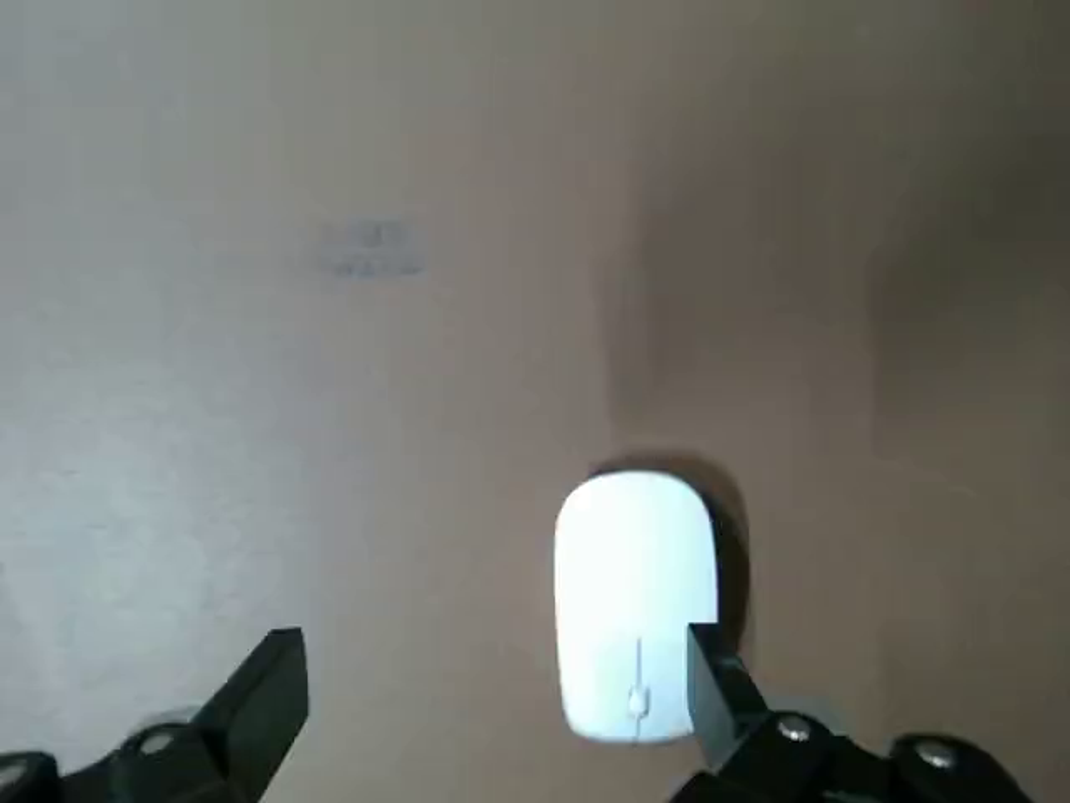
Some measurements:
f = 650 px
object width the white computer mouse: 2.3 inches.
